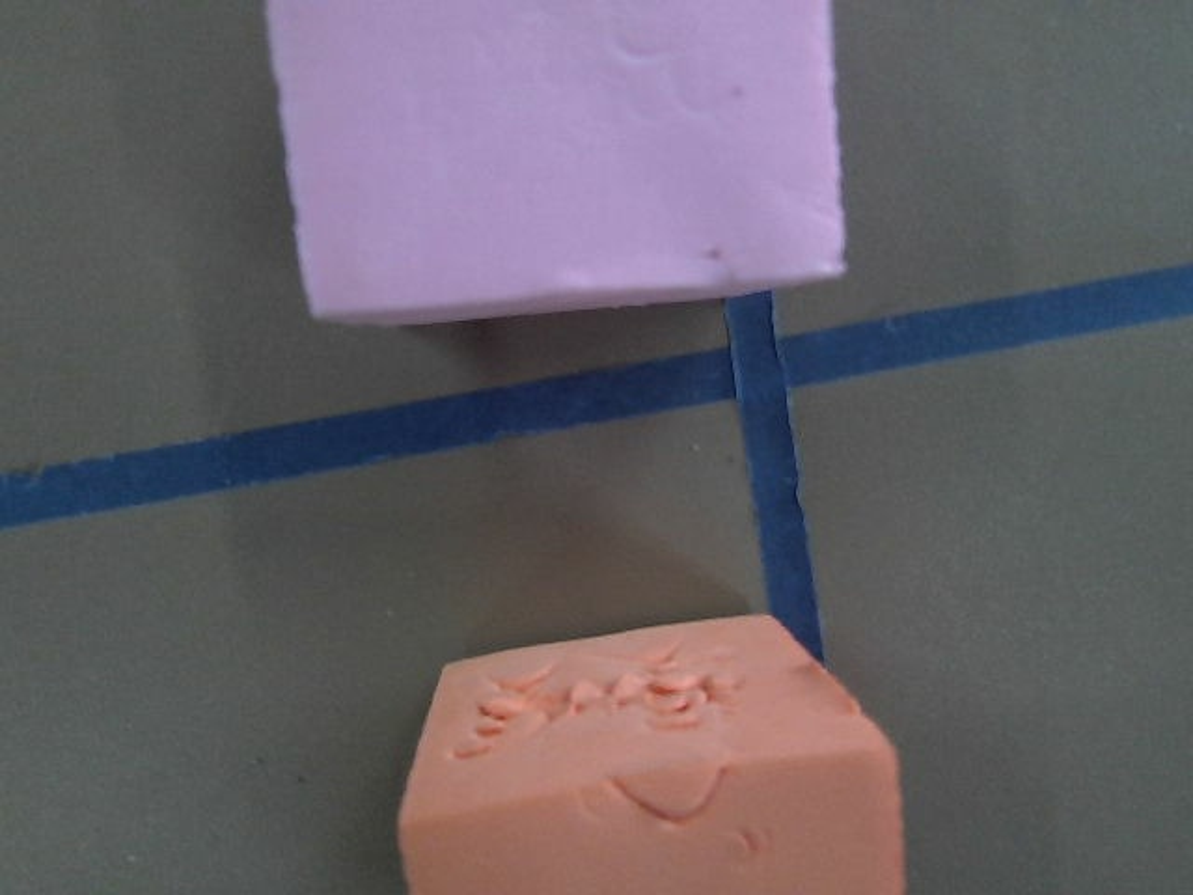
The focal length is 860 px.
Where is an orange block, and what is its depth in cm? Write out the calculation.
Location: (653, 784)
Opposite edges: (416, 755), (893, 755)
Size in pixels = 893 - 416 = 477 px
Actual size ≈ 6.2 cm
Depth = focal length × actual size / size in pixels = 860 × 6.2 / 477 = 11.2 cm
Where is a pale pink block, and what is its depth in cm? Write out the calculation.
Location: (550, 150)
Opposite edges: (287, 162), (839, 162)
Size in pixels = 839 - 287 = 552 px
Actual size ≈ 6.1 cm
Depth = focal length × actual size / size in pixels = 860 × 6.1 / 552 = 9.5 cm
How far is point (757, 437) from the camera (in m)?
0.161
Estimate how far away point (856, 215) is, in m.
0.158
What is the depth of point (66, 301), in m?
0.147
